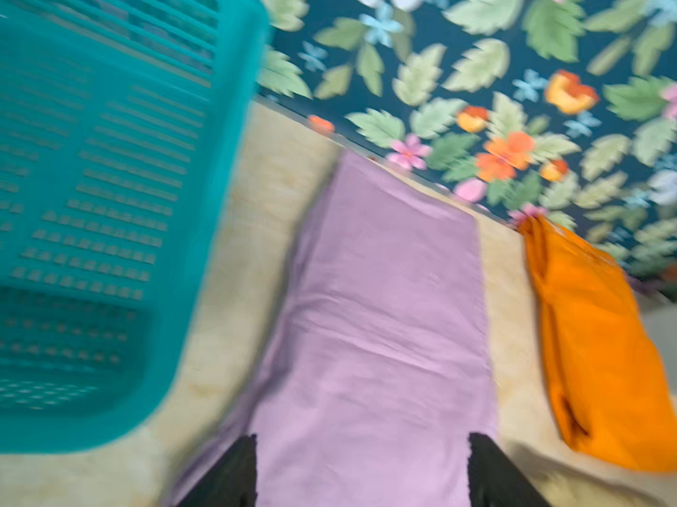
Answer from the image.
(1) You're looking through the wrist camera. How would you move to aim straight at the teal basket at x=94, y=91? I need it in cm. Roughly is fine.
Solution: 26cm left; 10cm up
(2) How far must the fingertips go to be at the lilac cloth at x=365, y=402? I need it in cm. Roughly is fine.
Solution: 20cm
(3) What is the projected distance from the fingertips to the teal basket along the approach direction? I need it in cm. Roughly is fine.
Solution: 27cm
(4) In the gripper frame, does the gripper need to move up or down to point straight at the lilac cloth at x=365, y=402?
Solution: down
